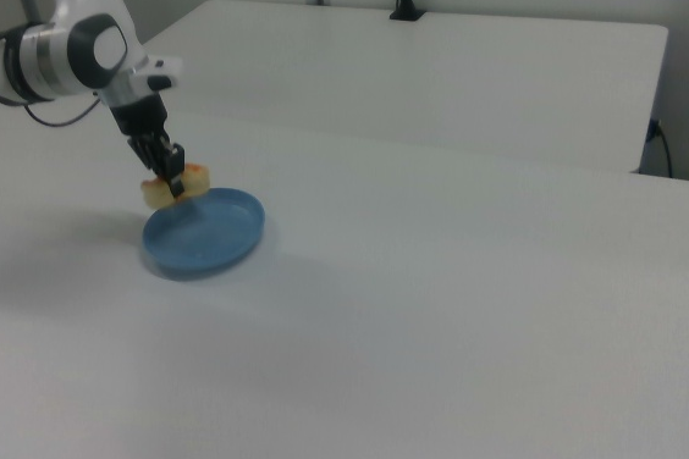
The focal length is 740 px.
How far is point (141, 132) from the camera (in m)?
1.09
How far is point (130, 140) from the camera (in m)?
1.18
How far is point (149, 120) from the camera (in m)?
1.09
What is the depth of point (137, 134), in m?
1.09
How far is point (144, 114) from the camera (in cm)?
108.2
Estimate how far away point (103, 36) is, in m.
0.96
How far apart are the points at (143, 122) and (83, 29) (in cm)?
18.6
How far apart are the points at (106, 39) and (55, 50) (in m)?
0.07
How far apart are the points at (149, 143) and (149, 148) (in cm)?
0.7
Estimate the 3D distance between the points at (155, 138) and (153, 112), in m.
0.04
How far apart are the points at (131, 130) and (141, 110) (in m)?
0.04
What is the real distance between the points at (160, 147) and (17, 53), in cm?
24.8
